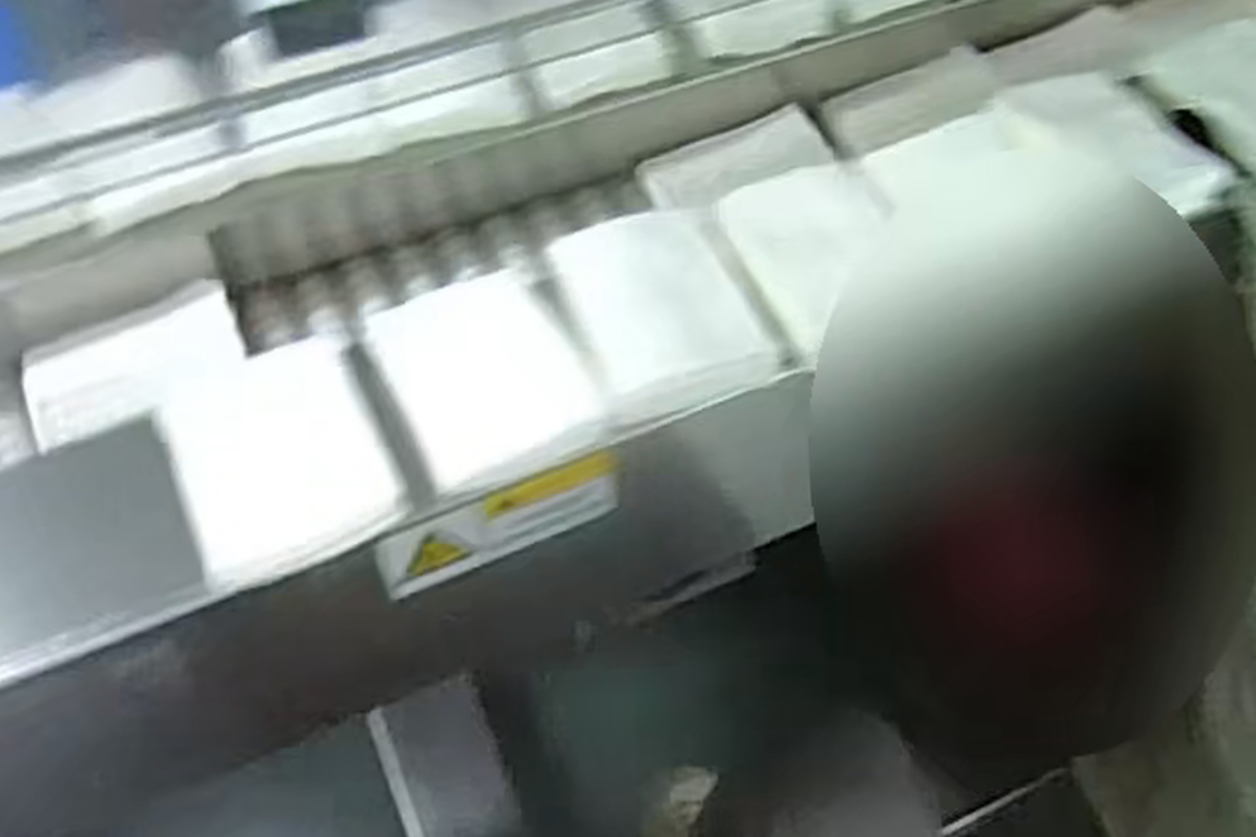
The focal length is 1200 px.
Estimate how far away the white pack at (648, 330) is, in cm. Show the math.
Opposite edges: (620, 216), (702, 406)
Actual span ≈ 9.3 cm
Span in the image = √((702 - 620)² + (406 - 216)²) = 207 px
Distance = focal length × actual span / span in the image = 1200 × 9.3 / 207 = 53.9 cm
